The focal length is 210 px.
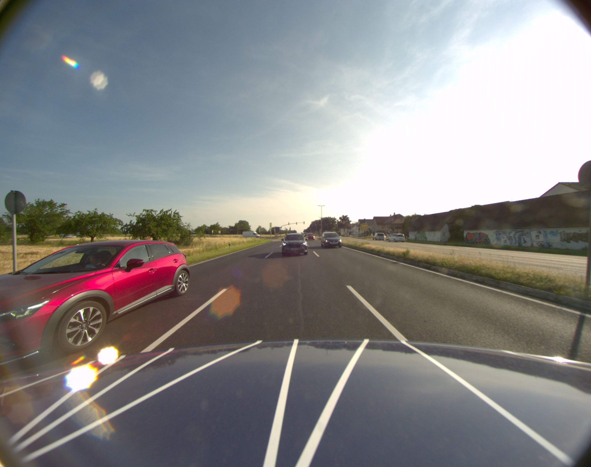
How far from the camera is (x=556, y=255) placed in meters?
16.8

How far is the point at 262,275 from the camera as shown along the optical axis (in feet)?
28.4

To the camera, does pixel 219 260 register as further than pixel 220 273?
Yes

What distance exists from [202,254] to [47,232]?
30.3m

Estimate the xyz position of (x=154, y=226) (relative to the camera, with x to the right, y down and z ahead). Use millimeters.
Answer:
(-18374, -1217, 26724)

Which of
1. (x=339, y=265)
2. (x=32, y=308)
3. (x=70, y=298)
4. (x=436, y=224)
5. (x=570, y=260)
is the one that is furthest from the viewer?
(x=436, y=224)

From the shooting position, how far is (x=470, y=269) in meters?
6.87

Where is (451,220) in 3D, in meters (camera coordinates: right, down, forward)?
(31.13, -3.09, 41.73)

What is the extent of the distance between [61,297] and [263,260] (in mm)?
10738

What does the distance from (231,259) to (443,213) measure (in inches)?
1893

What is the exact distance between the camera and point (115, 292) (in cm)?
350

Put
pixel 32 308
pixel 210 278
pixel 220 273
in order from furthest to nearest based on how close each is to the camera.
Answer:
pixel 220 273
pixel 210 278
pixel 32 308

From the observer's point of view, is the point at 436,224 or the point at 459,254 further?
the point at 436,224

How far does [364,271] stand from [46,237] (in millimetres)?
55360

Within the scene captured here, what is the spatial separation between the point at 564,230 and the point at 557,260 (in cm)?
1639

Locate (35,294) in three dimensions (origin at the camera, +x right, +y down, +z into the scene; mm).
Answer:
(-3548, 800, 2823)

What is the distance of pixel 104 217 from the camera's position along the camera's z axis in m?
29.0

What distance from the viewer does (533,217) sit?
26228 millimetres

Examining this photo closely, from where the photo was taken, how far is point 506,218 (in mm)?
29556

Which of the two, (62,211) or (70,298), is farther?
(62,211)

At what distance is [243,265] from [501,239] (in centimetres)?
3690

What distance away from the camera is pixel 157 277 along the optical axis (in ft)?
14.8

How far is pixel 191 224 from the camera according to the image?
3345cm
